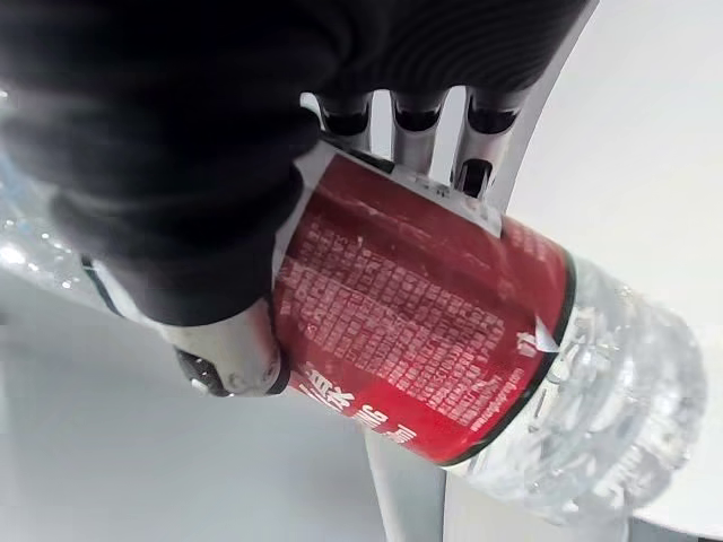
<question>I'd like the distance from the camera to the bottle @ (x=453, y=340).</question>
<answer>~74 mm</answer>
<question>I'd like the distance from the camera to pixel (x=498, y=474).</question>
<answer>~85 mm</answer>
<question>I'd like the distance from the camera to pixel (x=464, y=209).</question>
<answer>~86 mm</answer>
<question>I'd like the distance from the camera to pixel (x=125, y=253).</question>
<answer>~51 mm</answer>
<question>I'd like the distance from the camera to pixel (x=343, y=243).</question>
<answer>~74 mm</answer>
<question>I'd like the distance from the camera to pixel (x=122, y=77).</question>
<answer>~36 mm</answer>
